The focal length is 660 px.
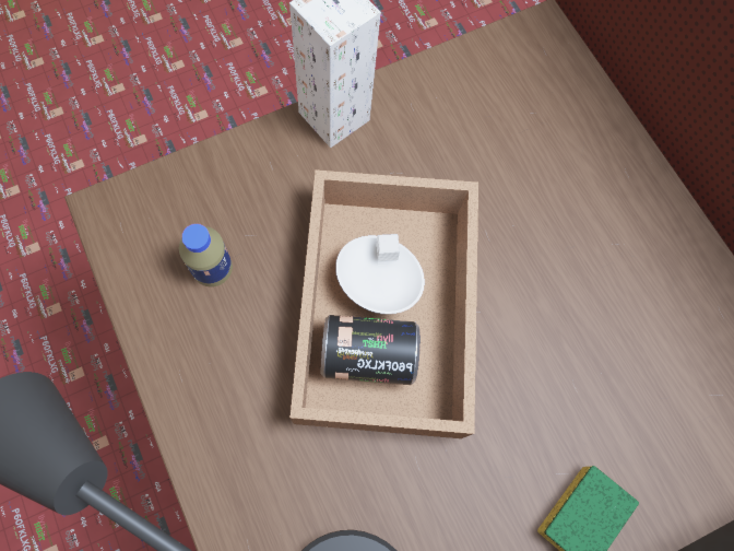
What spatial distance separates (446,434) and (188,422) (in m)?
0.304

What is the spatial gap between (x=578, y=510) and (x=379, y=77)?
615mm

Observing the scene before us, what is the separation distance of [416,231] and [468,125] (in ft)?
0.581

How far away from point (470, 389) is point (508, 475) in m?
0.128

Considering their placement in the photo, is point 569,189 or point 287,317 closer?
point 287,317

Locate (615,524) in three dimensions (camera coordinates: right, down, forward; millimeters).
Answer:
(271, 272, 736)

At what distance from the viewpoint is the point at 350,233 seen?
0.858m

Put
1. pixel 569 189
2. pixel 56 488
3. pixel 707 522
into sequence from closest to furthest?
1. pixel 56 488
2. pixel 707 522
3. pixel 569 189

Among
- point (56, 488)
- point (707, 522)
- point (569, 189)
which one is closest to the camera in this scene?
point (56, 488)

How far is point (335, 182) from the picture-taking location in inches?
31.69

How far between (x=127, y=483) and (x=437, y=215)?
1.102 meters

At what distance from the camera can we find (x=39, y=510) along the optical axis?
150.7cm

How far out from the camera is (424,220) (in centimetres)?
86.9

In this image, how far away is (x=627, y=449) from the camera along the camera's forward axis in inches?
31.26

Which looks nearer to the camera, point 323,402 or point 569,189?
point 323,402

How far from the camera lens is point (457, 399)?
0.768 m

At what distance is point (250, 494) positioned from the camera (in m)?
0.754

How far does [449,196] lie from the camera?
824mm

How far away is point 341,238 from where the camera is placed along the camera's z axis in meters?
0.855

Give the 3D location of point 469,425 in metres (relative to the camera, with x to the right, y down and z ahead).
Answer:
(0.110, 0.162, 0.718)

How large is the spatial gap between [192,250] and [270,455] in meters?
0.256

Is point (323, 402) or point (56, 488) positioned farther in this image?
point (323, 402)

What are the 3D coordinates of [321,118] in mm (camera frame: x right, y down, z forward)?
(-59, -204, 852)
